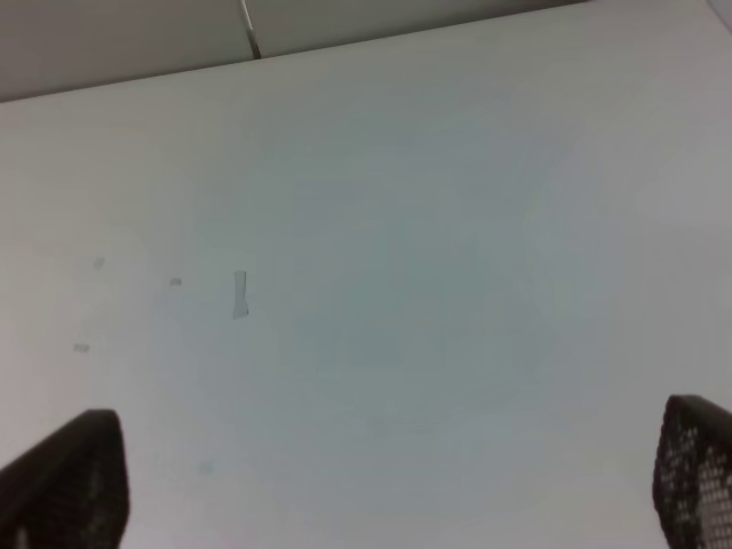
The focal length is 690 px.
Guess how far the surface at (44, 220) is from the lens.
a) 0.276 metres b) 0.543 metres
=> b
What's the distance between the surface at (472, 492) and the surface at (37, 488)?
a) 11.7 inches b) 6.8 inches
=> a
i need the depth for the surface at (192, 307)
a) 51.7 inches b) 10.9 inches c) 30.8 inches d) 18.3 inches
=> d
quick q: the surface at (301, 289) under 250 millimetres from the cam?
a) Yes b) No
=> b
